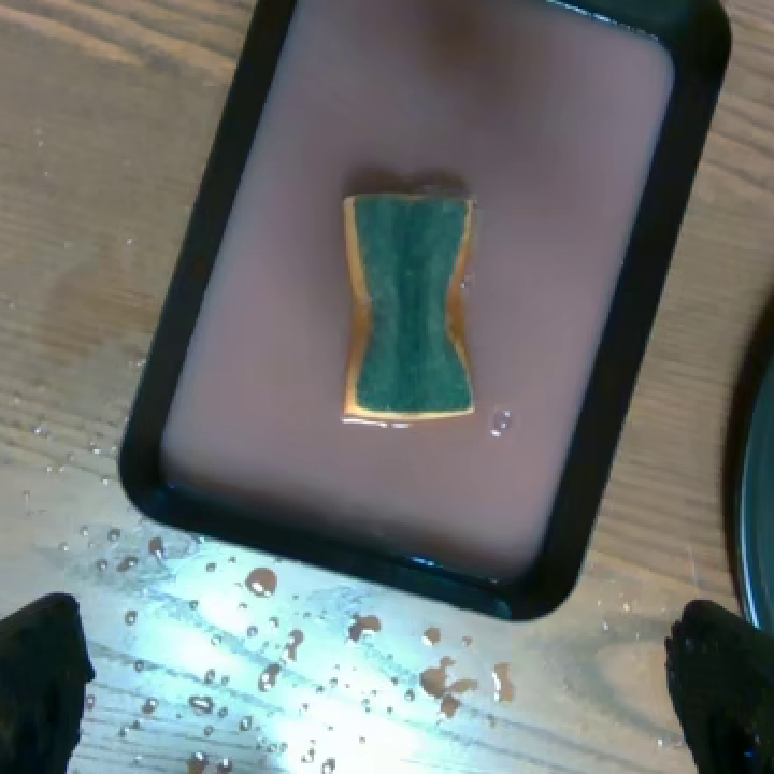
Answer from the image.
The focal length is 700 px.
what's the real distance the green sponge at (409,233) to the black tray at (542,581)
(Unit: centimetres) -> About 16.5 centimetres.
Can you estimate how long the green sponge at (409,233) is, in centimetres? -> It's about 9.1 centimetres long.
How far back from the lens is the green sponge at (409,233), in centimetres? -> It's roughly 28.4 centimetres from the lens.
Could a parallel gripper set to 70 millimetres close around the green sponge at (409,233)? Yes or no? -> yes
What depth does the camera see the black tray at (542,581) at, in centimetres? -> Close to 31.5 centimetres.
